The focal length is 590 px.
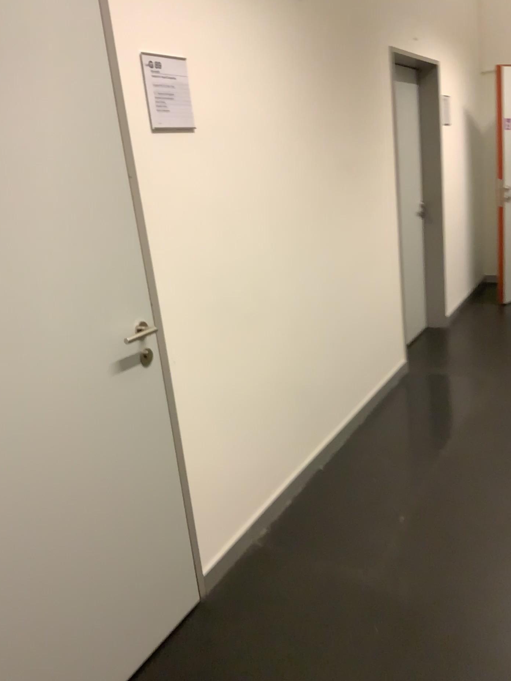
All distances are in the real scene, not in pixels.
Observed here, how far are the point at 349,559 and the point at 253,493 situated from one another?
475 mm

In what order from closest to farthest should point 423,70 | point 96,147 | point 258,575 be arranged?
point 96,147 → point 258,575 → point 423,70

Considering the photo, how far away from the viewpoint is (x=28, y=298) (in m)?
1.41

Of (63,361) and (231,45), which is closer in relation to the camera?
(63,361)

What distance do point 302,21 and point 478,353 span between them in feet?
8.42

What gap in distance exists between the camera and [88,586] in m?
1.63

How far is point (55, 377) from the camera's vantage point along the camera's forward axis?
4.92 ft

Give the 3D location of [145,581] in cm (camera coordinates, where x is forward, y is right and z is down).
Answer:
(185, -34, 75)

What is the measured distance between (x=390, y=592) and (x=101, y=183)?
5.22 feet

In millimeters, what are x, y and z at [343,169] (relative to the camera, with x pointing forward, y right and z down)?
(3019, 455, -882)

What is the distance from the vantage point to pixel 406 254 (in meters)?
4.37

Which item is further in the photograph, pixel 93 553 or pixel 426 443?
pixel 426 443

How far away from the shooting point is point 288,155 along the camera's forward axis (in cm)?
252

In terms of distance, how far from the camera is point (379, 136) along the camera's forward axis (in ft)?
11.3

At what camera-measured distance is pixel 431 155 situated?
15.1 feet

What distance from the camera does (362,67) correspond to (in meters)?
3.18

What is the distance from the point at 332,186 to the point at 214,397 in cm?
135

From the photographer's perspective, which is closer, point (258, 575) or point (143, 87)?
point (143, 87)

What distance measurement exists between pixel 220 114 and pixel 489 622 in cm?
188

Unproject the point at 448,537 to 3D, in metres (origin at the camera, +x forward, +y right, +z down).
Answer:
(2.23, 0.72, 0.74)

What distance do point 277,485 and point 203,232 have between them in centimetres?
121

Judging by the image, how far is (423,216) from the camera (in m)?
4.56

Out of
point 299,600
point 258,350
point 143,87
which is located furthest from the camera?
point 258,350
